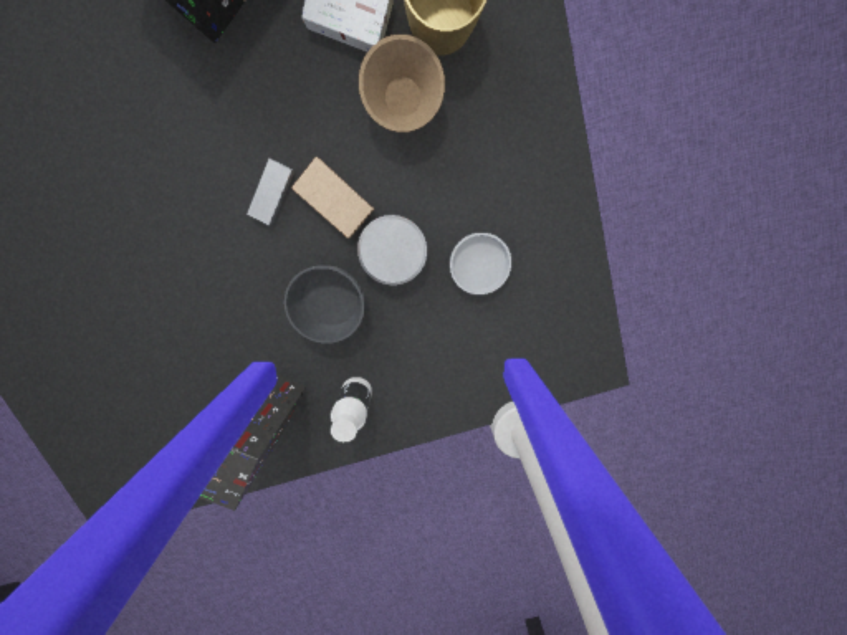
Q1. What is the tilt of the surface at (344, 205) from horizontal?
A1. 0 degrees

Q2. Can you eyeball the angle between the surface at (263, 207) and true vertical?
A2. 89 degrees

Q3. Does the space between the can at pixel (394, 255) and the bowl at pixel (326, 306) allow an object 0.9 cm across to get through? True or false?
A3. true

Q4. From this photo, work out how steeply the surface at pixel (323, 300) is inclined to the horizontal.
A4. 0 degrees

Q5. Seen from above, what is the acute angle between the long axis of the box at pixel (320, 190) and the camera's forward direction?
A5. 43 degrees

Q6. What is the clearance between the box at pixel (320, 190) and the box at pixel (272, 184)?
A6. 1.0 cm

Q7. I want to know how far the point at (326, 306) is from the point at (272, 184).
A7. 16.4 cm

